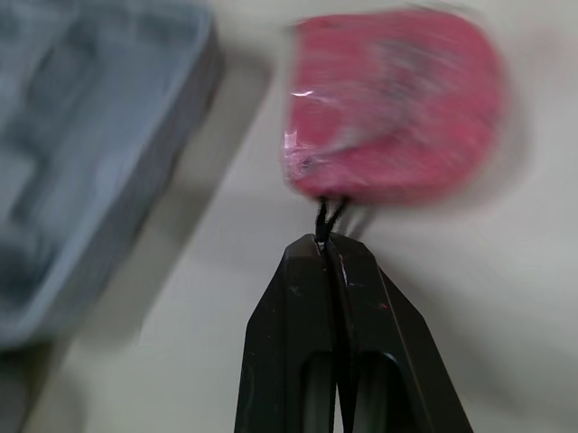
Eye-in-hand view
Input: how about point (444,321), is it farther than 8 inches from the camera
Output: No.
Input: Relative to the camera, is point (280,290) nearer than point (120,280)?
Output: Yes.
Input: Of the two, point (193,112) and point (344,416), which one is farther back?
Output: Point (193,112).
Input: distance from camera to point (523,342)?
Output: About 3.3 inches.
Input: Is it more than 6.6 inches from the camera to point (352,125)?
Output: No.
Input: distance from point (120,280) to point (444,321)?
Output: About 3.8 inches.
